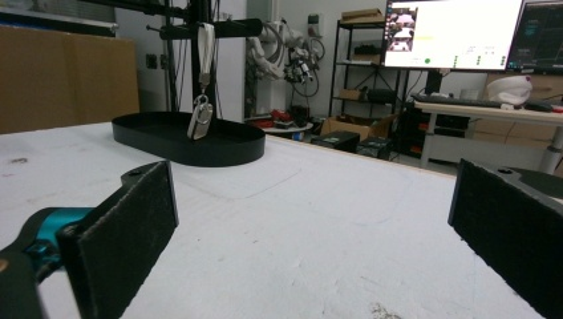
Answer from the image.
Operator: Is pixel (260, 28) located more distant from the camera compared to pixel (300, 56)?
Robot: no
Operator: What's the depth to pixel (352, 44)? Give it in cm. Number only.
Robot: 331
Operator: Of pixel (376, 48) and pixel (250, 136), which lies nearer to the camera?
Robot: pixel (250, 136)
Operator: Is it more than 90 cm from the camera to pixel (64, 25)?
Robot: yes
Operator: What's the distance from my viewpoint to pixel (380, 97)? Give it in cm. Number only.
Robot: 291
